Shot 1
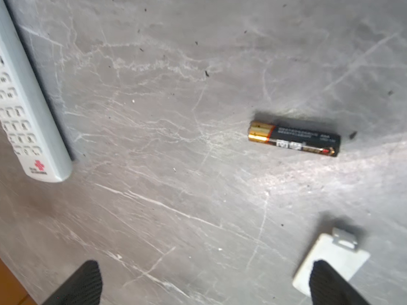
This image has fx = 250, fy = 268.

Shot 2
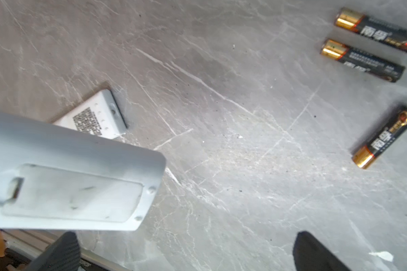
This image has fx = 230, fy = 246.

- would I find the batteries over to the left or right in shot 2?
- Right.
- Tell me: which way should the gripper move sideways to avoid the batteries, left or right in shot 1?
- Left.
